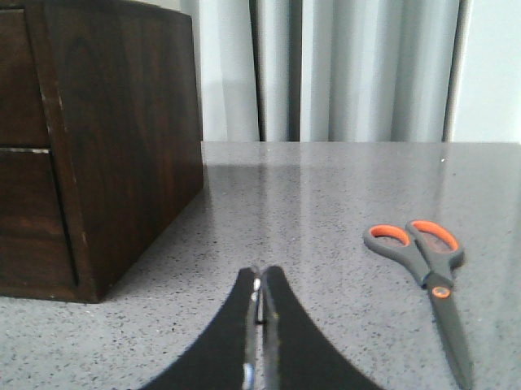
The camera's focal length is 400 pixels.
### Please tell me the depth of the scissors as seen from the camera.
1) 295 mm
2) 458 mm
1

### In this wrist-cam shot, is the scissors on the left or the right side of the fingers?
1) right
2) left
1

